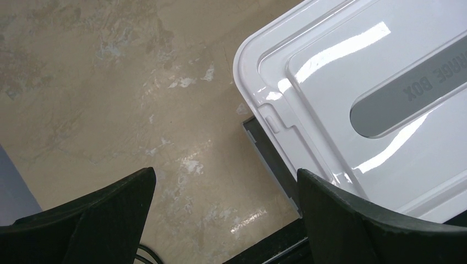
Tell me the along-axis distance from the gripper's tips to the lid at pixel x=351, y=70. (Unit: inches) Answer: The lid at pixel x=351, y=70: 3.3 inches.
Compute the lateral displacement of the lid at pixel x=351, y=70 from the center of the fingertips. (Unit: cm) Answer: From here, 9.9 centimetres right.
